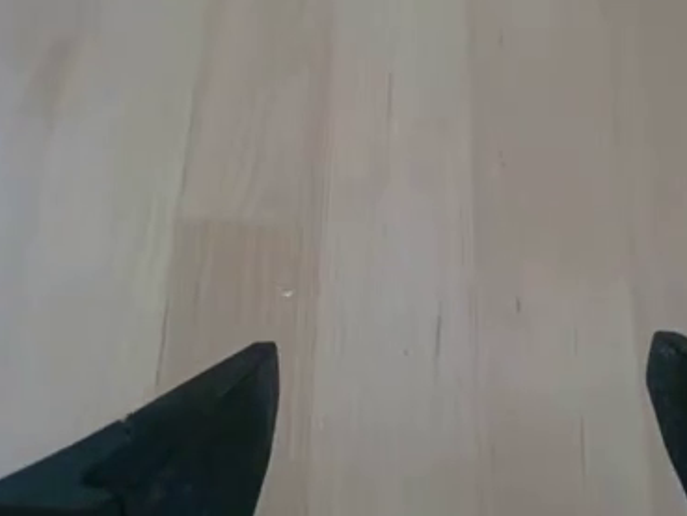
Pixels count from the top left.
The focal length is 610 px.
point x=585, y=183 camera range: 0.187 meters.
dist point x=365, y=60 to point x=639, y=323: 0.123 meters.
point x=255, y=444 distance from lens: 0.095 meters.
